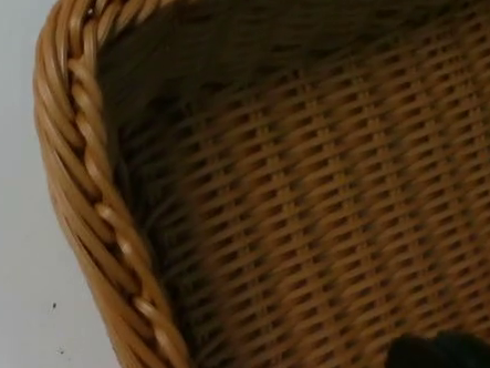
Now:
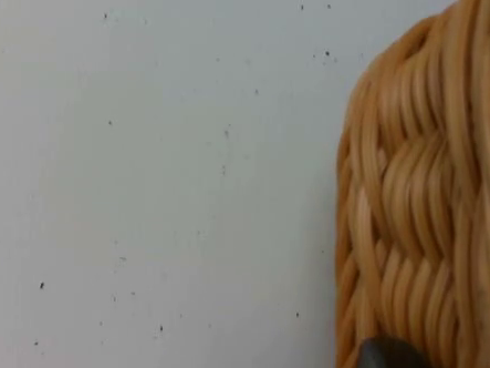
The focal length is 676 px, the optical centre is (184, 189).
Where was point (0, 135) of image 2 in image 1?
[3, 194]
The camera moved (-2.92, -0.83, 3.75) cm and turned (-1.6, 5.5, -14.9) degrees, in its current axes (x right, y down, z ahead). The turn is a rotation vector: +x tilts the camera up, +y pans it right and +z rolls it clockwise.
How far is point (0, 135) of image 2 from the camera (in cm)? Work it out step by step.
In image 1: (3, 194)
Lens distortion: small
With the camera's turn undone = (3, 194) rotated by (1.6, -5.5, 14.9) degrees = (-61, 118)
Disparity in x = -61 - 0 = -61 px
Pixels from centre = -61 - 184 = -245 px
Depth = (focal length * move right - pixels from centre * move ahead) / disparity = (676 * (-2.92) - (-245) * 3.75) / (-61) = (-1973.92 - (-918.75)) / (-61) = -1055.17 / (-61) = 17.3 cm
